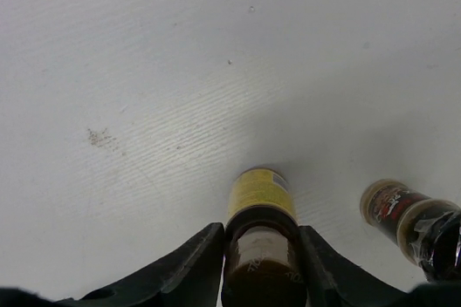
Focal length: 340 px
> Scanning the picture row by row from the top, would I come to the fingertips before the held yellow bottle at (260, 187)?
no
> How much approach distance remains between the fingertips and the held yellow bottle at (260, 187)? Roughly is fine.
4cm
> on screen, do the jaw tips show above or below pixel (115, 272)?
above
